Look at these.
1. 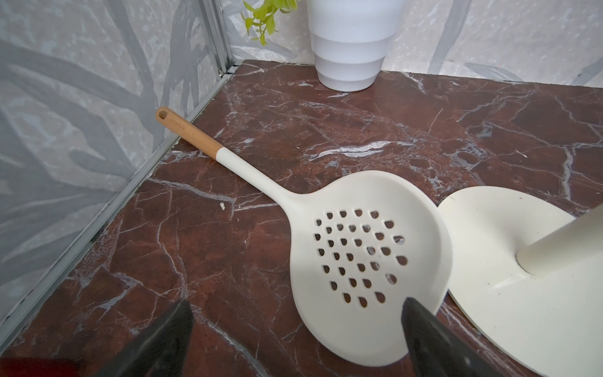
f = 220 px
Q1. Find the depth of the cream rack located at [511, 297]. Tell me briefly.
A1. I'd say 15.4 cm.

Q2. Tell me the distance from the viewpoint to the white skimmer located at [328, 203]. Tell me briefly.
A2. I'd say 18.2 cm.

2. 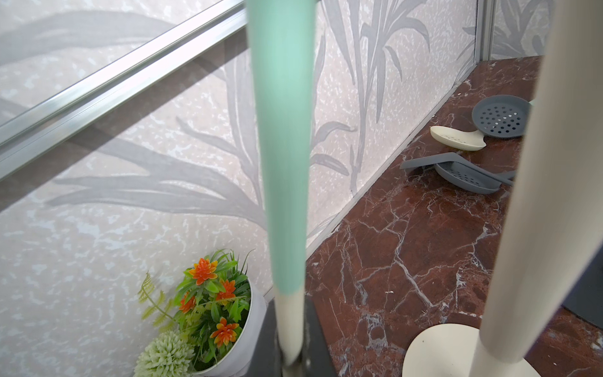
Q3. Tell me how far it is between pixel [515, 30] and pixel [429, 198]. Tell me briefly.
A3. Best guess: 59.3 cm.

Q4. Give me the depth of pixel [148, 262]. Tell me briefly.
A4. It's roughly 30.4 cm from the lens.

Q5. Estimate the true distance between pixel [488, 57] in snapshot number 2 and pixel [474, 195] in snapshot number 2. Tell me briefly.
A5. Close to 56.8 cm.

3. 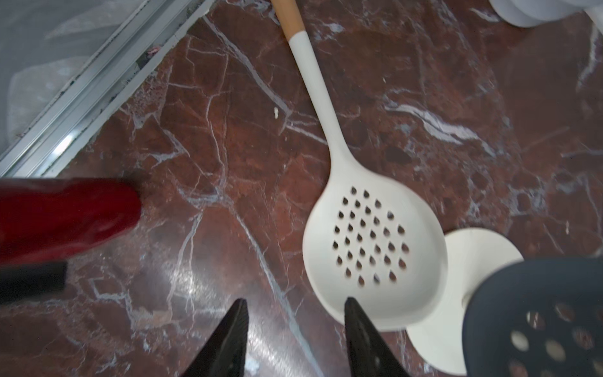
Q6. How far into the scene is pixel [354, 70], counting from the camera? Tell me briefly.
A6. Its depth is about 20.0 cm.

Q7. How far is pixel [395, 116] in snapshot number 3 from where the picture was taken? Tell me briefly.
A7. Looks like 20.7 cm.

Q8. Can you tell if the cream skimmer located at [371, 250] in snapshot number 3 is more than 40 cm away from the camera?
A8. no

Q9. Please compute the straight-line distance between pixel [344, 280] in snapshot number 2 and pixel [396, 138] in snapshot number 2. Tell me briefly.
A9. About 37.9 cm.

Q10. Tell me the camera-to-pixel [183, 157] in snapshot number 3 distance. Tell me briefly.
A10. About 18.7 cm.

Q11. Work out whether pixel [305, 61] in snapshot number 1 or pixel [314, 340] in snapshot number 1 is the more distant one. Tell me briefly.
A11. Pixel [305, 61] in snapshot number 1 is the more distant one.

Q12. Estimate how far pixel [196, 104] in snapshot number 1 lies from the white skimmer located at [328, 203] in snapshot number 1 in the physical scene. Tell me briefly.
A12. Around 34.6 cm.

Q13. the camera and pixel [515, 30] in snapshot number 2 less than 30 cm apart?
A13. no

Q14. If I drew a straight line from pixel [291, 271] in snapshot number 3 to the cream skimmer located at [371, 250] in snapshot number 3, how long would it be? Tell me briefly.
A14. Roughly 7.5 cm.

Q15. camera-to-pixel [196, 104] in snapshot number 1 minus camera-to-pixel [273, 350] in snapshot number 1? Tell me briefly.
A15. Around 25.5 cm deeper.

